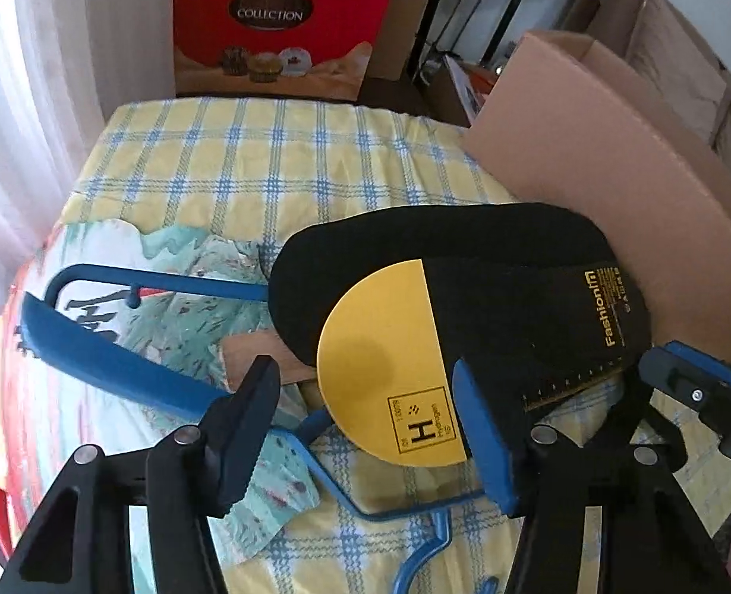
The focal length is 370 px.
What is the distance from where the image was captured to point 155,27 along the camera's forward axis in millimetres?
261

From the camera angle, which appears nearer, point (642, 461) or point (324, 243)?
point (642, 461)

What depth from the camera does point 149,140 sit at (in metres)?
0.20

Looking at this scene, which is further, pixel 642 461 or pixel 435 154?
pixel 435 154

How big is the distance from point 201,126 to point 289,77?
349 millimetres

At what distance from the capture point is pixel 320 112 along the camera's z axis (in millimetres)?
237

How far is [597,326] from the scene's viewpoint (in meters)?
0.18

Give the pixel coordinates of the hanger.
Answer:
(144, 369)

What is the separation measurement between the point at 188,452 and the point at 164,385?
53 millimetres

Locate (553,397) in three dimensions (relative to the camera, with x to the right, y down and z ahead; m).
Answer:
(0.091, 0.050, 0.157)

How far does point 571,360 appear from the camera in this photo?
0.546 ft

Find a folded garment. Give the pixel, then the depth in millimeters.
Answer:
[161, 303], 152 millimeters

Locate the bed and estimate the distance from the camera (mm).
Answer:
(251, 155), 208 mm

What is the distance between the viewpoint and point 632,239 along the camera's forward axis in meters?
0.20

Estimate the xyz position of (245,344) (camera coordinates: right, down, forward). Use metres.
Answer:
(-0.051, 0.021, 0.151)

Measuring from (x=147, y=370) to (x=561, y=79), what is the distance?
0.26 m

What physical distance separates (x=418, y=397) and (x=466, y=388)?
4.6cm

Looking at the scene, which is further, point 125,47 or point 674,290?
point 125,47

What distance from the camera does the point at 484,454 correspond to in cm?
8.2

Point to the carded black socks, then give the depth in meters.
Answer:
(488, 303), 0.162 meters

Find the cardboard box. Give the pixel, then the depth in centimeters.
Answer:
(637, 185), 17.6 centimeters

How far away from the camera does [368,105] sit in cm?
54.7
